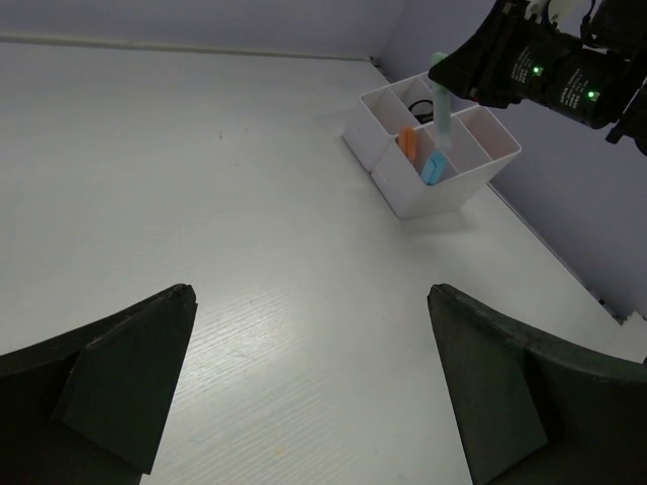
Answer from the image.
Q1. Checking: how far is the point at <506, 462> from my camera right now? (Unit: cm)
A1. 8.8 centimetres

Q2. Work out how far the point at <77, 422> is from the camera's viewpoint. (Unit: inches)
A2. 3.2 inches

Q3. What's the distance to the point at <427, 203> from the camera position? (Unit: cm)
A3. 55.1 centimetres

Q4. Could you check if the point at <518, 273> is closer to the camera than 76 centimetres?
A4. yes

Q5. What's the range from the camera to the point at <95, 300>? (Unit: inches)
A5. 12.9 inches

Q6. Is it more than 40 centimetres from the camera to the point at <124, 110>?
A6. yes

